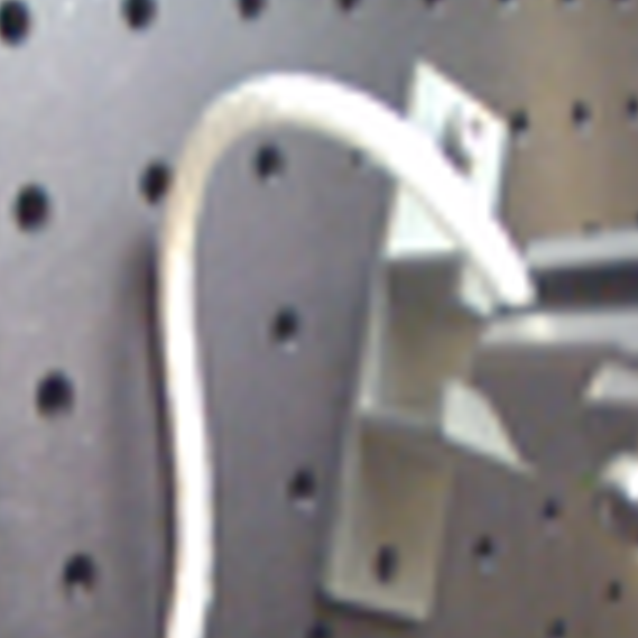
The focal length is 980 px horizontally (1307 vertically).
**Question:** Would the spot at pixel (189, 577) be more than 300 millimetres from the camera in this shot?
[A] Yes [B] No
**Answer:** B

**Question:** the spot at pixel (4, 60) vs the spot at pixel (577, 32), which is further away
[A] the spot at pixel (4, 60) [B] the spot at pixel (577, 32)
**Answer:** B

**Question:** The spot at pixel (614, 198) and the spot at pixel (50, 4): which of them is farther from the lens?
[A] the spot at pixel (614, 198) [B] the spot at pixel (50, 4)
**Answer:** A

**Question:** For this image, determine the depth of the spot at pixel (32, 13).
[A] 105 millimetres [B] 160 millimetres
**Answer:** B

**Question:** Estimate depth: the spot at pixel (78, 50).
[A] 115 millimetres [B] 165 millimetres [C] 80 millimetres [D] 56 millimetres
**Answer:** B

